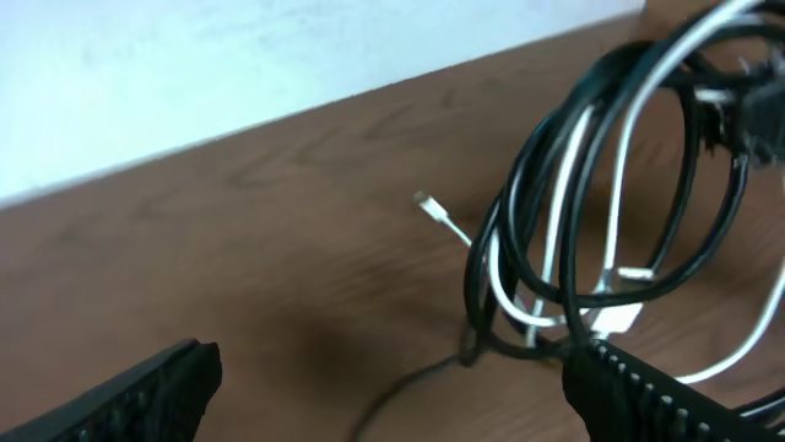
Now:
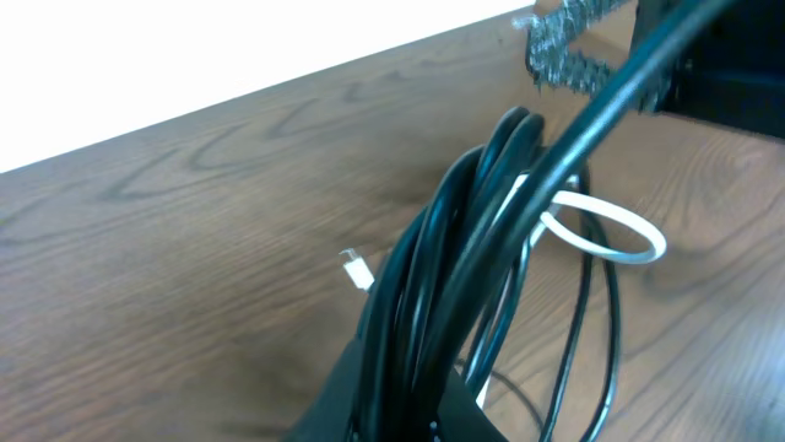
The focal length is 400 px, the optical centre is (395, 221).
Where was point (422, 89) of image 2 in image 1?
[517, 95]
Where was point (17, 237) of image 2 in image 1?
[164, 211]
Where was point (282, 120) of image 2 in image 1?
[382, 122]
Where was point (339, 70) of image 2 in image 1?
[436, 76]
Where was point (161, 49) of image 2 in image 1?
[284, 55]
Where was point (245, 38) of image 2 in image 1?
[355, 46]
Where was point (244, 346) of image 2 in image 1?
[342, 322]
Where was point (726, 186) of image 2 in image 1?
out of view
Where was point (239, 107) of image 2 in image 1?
[344, 108]
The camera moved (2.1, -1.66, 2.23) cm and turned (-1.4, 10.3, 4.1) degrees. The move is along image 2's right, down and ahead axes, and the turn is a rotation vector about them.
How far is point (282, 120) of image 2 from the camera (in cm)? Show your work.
Match in image 1: (382, 122)
Lens distortion: small
Corrected for the turn = (382, 122) rotated by (1.4, -10.3, -4.1) degrees = (301, 113)
Disparity in x = 301 - 282 = 19 px
Pixels from centre = 301 - 395 = -94 px
Depth = (focal length × move right - pixels from centre × move ahead) / disparity = (400 × 2.1 - (-94) × 2.23) / 19 = (840 - (-209.62)) / 19 = 1049.62 / 19 = 55.2 cm
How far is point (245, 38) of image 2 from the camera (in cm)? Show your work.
Match in image 1: (355, 46)
Lens distortion: small
Corrected for the turn = (355, 46) rotated by (1.4, -10.3, -4.1) degrees = (266, 33)
Disparity in x = 266 - 245 = 21 px
Pixels from centre = 266 - 395 = -129 px
Depth = (focal length × move right - pixels from centre × move ahead) / disparity = (400 × 2.1 - (-129) × 2.23) / 21 = (840 - (-287.67)) / 21 = 1127.67 / 21 = 53.7 cm
